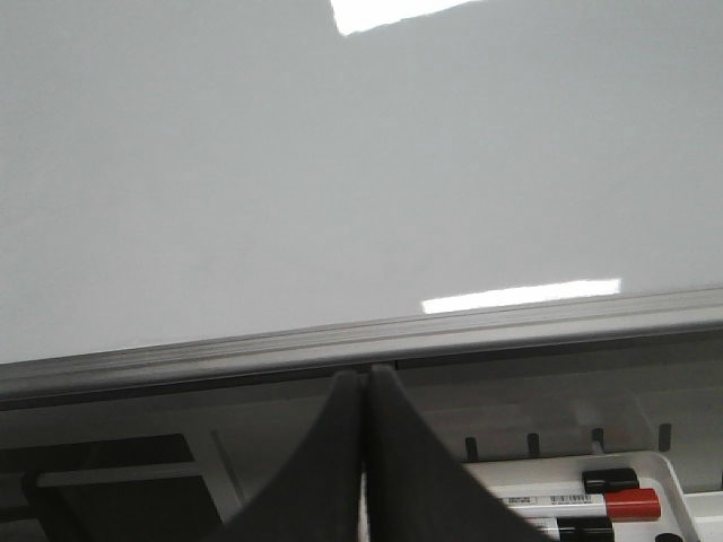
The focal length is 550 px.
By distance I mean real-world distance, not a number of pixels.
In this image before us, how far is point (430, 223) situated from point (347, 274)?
0.171 feet

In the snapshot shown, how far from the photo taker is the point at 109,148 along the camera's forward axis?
1.092 ft

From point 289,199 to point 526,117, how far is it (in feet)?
0.436

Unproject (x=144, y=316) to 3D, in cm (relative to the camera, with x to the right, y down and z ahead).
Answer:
(-12.6, 3.3, 31.6)

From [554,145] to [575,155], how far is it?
0.012 m

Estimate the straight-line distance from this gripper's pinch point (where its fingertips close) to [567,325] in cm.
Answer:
18.1

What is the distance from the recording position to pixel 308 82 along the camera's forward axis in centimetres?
31.1

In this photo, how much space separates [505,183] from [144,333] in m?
0.216

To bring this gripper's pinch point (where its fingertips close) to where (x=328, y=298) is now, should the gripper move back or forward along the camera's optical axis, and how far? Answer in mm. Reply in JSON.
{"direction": "forward", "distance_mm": 179}

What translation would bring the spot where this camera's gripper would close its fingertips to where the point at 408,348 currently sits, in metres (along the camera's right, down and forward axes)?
(0.021, 0.014, 0.164)

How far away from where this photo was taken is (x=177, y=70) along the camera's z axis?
329 millimetres

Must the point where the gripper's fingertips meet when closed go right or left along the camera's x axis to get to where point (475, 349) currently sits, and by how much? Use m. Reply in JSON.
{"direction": "right", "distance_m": 0.054}

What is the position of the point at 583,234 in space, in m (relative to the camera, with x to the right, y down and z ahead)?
(0.107, -0.012, 0.275)

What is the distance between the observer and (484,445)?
0.367m

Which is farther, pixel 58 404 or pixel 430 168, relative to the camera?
pixel 58 404

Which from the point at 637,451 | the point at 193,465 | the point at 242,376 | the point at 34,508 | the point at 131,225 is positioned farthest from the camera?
the point at 34,508

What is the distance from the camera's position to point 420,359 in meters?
0.284

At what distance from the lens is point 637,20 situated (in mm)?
278

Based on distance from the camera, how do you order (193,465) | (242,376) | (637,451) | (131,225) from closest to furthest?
1. (242,376)
2. (131,225)
3. (637,451)
4. (193,465)

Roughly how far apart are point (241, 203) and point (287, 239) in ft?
0.115

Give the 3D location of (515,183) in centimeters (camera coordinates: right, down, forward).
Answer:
(7.7, -3.9, 28.4)

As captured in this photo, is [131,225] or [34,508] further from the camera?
[34,508]

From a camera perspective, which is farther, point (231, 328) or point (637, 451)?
point (637, 451)

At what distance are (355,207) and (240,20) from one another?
13.1 centimetres

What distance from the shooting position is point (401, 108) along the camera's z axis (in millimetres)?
299

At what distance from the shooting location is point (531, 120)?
285mm

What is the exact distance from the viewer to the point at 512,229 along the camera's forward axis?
0.282 metres
